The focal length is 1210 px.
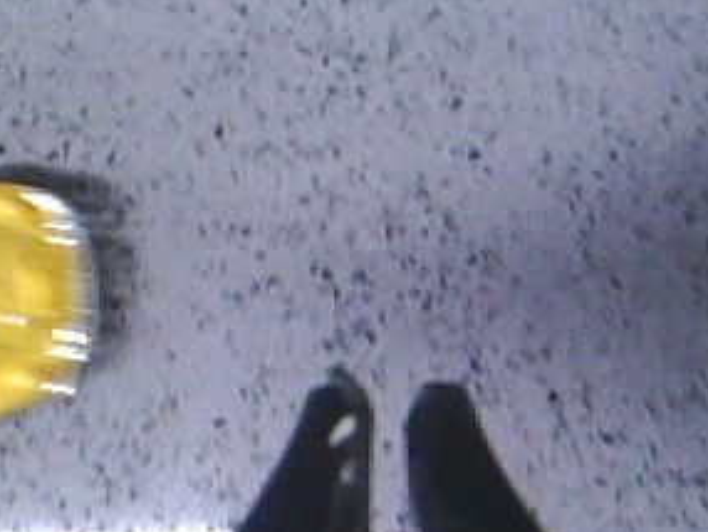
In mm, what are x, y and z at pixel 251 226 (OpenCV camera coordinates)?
(-21, -8, 242)

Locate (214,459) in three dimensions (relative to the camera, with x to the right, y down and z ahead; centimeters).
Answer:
(-2.7, 3.7, 24.2)

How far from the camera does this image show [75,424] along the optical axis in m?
0.246

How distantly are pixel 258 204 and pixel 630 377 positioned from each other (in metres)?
0.079

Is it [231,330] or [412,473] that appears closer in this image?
[412,473]

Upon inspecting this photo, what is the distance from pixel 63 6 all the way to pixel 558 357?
0.404ft

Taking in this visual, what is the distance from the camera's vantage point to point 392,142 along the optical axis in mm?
239

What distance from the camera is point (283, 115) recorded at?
0.242 m

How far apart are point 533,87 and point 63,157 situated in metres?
0.096

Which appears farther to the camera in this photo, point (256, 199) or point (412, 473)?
point (256, 199)

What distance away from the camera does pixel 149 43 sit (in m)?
0.246

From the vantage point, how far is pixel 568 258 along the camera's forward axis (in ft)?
0.766

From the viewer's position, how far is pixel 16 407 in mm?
230

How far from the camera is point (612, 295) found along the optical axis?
23.2 cm

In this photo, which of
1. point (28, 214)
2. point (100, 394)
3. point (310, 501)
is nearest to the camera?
point (310, 501)

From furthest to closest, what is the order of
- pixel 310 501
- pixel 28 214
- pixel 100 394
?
pixel 100 394
pixel 28 214
pixel 310 501

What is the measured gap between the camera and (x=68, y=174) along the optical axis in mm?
248

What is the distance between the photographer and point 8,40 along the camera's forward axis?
25.0 cm

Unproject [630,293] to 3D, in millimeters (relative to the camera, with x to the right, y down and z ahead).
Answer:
(53, 5, 232)

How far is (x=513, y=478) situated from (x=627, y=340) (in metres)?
0.034

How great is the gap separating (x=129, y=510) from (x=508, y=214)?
0.094 meters

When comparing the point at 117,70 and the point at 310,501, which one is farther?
the point at 117,70

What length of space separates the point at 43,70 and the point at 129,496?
88mm
